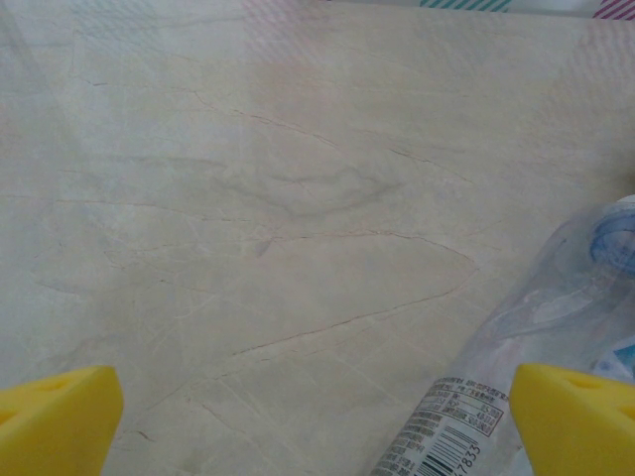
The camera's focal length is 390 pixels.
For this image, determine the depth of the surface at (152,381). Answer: 5.7 inches
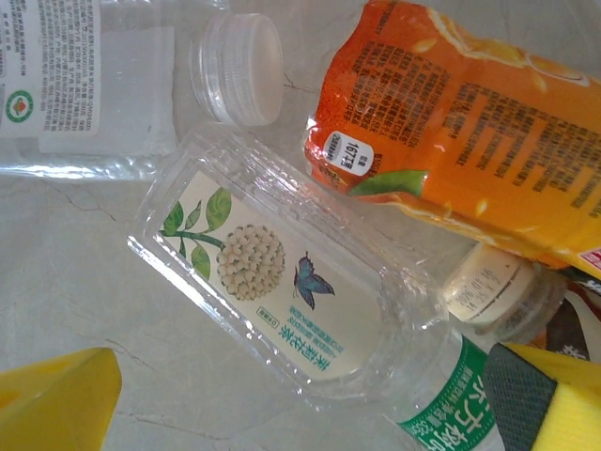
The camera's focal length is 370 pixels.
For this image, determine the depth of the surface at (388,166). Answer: 4.2 inches
